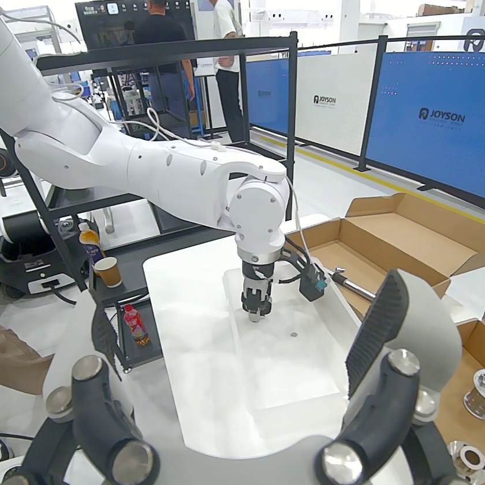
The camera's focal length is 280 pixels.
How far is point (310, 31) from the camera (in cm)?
414.9
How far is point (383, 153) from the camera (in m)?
2.664
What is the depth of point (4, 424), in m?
1.046
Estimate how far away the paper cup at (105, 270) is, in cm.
109.2
